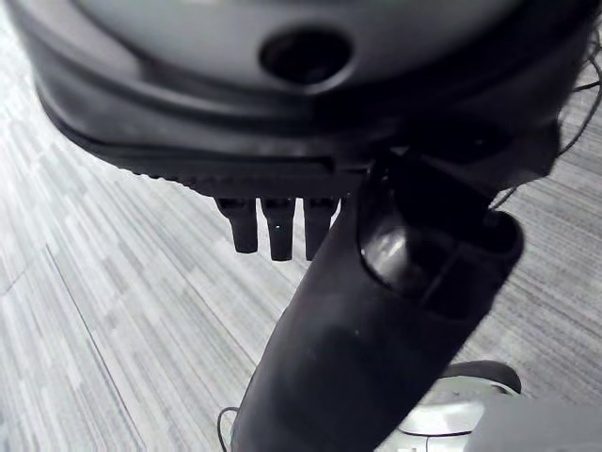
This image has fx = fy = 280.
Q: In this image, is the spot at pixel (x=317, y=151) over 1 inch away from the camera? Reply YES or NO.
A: YES
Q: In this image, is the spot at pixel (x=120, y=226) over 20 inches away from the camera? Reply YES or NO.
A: YES
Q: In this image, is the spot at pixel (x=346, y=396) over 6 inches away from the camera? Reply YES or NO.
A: NO
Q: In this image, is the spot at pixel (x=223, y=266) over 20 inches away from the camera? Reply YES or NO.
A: YES
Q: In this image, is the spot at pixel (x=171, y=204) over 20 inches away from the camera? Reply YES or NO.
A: YES
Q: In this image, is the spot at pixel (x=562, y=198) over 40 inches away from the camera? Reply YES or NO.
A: NO
